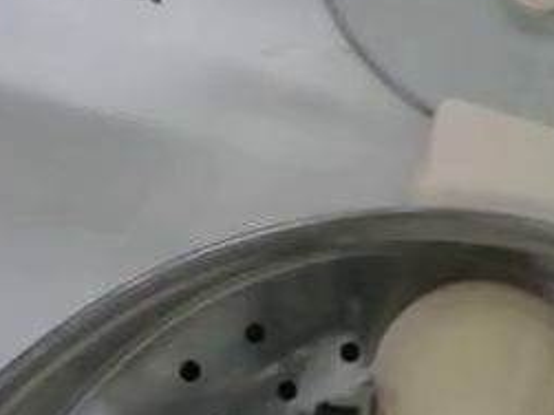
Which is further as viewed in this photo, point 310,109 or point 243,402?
point 310,109

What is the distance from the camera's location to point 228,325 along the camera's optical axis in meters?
0.271

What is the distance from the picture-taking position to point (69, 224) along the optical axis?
1.396 ft

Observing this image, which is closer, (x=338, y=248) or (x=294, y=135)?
(x=338, y=248)

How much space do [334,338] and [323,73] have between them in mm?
193

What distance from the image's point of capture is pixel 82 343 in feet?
0.851

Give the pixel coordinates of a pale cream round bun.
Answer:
(471, 387)

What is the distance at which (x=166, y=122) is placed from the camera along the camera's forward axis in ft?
1.400

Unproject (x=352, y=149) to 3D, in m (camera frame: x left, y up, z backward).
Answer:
(-0.043, 0.033, -0.410)

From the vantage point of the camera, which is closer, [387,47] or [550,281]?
[550,281]

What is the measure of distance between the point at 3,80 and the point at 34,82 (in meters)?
0.016

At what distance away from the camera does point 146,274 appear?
0.260m

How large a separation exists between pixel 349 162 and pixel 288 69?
0.063 meters

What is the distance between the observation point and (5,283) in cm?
42.5

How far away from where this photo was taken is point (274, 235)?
0.841 feet

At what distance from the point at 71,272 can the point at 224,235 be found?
8.3 cm

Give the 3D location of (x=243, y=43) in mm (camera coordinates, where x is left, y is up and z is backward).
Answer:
(16, 92, -427)

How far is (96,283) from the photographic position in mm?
419
